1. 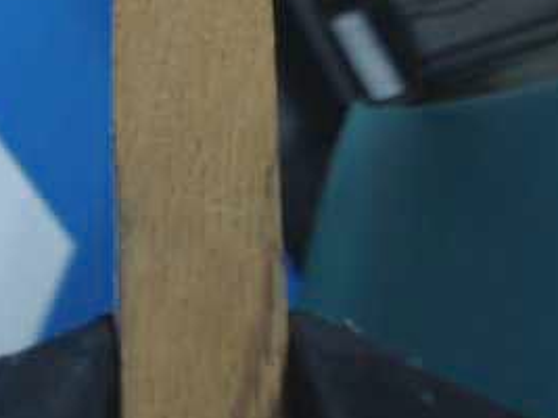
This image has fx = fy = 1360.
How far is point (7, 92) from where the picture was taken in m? 0.508 m
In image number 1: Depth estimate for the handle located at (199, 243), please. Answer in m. 0.137 m
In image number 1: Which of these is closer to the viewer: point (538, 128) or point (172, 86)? point (172, 86)
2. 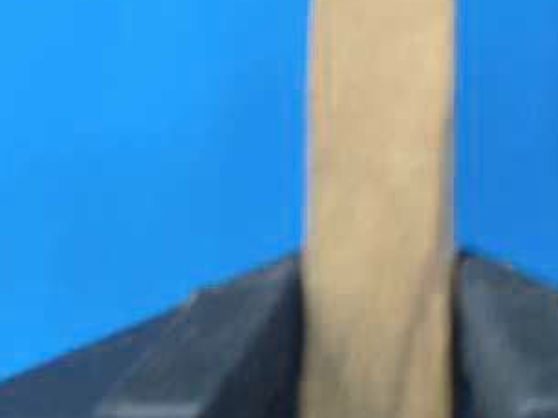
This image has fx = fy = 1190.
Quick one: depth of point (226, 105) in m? 0.266 m
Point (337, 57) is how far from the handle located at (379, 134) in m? 0.010 m
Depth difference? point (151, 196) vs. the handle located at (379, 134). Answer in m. 0.127 m
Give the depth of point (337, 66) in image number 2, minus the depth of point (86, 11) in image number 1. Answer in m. -0.442 m
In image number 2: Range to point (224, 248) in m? 0.252 m
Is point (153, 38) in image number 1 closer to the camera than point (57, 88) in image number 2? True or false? true
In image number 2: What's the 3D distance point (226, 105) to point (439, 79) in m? 0.137 m
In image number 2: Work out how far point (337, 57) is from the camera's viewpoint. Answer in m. 0.136 m
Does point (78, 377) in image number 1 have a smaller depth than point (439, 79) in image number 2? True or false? true
